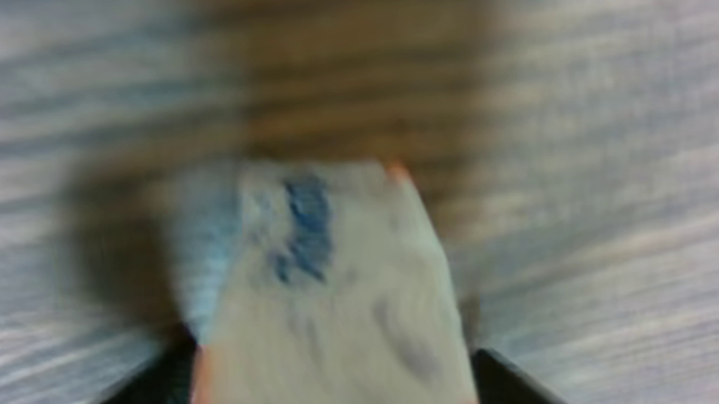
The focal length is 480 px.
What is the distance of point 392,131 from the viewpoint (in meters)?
0.079

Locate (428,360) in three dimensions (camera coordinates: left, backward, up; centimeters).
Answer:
(-0.9, -6.8, -2.2)

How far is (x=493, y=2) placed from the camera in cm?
7.2

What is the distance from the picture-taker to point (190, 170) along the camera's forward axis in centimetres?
7.7

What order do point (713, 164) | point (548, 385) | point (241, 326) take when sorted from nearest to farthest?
point (241, 326)
point (713, 164)
point (548, 385)

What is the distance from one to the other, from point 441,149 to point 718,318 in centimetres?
7.7

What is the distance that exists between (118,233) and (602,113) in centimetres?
8.5

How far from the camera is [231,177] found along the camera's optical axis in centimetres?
7.9

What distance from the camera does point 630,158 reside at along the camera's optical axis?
0.087 meters

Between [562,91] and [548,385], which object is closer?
[562,91]

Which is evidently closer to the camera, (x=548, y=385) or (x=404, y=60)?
(x=404, y=60)

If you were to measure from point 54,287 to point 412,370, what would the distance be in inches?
2.56

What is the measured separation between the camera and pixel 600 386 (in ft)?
0.375

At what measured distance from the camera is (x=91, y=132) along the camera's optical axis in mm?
72

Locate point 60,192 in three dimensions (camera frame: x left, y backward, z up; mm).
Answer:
(49, -76, 2)

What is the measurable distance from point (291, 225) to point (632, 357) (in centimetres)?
8.6

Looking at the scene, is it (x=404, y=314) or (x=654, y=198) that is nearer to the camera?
(x=404, y=314)

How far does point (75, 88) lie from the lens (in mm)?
69

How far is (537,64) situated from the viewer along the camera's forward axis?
77mm

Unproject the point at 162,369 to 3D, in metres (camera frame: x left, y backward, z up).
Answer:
(0.033, -0.079, -0.028)

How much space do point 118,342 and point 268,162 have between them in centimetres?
4.8

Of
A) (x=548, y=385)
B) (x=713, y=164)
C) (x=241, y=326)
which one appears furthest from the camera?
(x=548, y=385)
